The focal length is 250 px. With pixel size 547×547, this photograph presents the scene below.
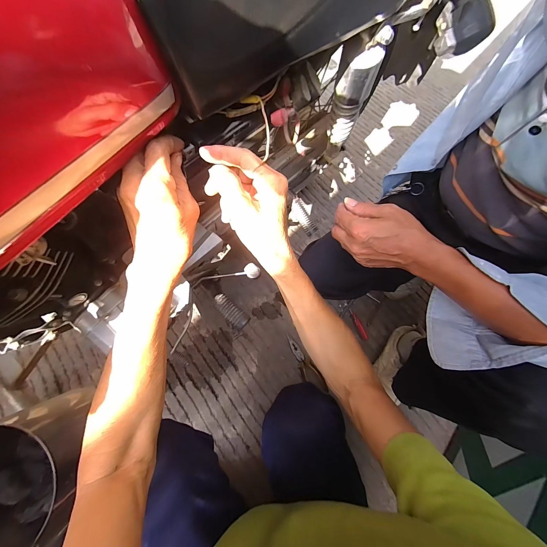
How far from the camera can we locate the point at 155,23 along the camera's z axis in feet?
0.533

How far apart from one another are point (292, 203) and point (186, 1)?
16.20 inches

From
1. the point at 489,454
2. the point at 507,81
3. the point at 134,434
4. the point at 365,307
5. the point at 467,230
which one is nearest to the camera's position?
the point at 134,434

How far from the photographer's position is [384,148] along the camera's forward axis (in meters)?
1.043

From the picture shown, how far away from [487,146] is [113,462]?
1.937ft

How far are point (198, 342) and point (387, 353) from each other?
535 millimetres

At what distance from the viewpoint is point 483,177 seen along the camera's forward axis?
14.86 inches

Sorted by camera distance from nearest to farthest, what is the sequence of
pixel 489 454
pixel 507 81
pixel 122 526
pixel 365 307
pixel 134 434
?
1. pixel 122 526
2. pixel 134 434
3. pixel 507 81
4. pixel 489 454
5. pixel 365 307

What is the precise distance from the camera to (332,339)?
302 millimetres

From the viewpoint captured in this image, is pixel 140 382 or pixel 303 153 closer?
pixel 140 382

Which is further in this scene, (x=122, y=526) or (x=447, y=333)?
(x=447, y=333)

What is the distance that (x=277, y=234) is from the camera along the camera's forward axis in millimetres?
246

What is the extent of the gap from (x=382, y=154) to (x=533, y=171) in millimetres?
845

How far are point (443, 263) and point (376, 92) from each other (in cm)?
128.2

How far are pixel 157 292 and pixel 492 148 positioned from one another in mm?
477

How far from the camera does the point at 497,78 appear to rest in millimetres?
287

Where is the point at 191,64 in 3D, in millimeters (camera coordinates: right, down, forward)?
(-63, -162, 190)

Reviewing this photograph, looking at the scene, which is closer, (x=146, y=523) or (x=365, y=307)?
(x=146, y=523)

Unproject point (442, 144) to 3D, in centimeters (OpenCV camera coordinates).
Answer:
(30.2, -23.1, 43.8)

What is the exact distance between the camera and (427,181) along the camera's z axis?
1.816 ft

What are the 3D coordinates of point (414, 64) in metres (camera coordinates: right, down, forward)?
(0.403, -0.596, 0.700)

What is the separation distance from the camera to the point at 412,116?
112.7 centimetres

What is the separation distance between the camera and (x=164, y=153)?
0.217 metres
